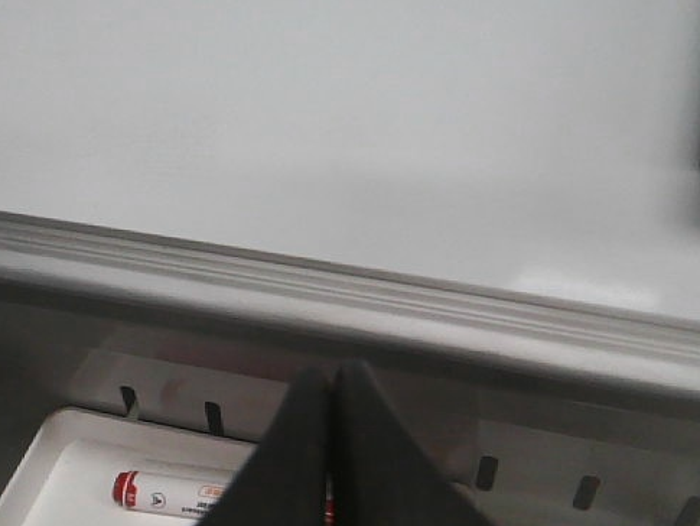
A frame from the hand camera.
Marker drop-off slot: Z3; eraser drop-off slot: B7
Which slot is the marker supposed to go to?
Slot Z3
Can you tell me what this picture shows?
A red and white marker lies in a white tray below a whiteboard with a silvery rail along its bottom edge, with dark gripper fingers in front.
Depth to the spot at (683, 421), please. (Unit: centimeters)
19.3 centimeters
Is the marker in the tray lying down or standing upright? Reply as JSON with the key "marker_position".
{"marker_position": "lying down"}
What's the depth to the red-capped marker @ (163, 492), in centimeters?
30.7 centimeters
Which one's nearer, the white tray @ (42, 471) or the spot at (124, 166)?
the spot at (124, 166)
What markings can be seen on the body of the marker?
The marker's white body has printed red and dark lettering and a small round symbol.
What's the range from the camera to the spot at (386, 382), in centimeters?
20.7 centimeters
